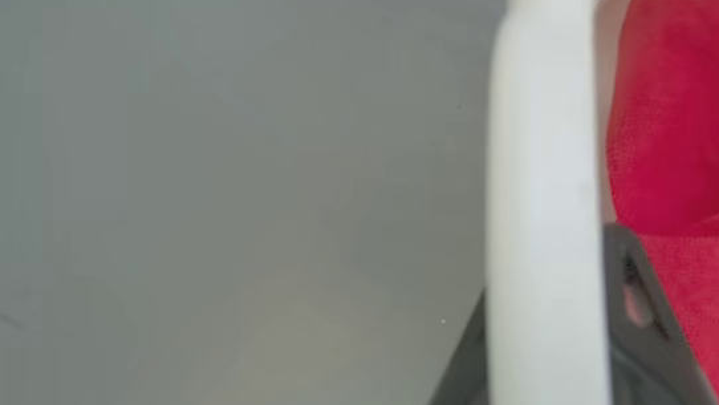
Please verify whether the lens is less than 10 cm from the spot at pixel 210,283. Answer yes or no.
no
